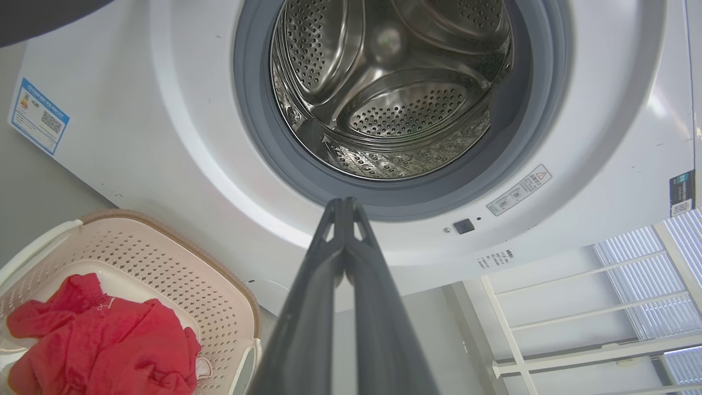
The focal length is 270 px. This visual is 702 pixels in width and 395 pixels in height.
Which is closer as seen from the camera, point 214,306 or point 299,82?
point 214,306

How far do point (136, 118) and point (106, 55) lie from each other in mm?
73

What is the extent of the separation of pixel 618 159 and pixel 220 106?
1.473 ft

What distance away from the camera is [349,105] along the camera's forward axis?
2.303 feet

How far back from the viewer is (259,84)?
30.8 cm

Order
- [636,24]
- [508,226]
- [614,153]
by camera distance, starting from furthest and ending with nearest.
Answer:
[508,226], [614,153], [636,24]

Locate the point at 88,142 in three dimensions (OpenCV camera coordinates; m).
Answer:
(-0.364, -0.067, 0.365)

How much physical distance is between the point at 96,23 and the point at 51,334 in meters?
0.36

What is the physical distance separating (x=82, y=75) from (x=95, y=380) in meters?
0.36

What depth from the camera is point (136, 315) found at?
1.227ft

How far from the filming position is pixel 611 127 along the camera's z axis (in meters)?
0.27

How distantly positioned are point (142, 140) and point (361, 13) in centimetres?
48.0

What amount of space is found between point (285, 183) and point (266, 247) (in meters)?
0.13

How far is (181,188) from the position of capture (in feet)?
1.28

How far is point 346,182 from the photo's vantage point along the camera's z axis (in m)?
0.43

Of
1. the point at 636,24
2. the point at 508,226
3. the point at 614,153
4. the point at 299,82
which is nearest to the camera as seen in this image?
the point at 636,24

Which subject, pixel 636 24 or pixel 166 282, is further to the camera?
pixel 166 282

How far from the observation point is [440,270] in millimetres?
419

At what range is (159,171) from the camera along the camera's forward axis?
37.8 cm

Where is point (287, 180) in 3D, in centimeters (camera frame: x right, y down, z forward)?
(-8.7, -1.4, 38.0)

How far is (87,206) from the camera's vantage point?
0.43 m

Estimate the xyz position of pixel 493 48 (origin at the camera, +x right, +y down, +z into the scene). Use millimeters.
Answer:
(307, -301, 564)

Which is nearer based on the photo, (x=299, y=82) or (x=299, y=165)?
(x=299, y=165)
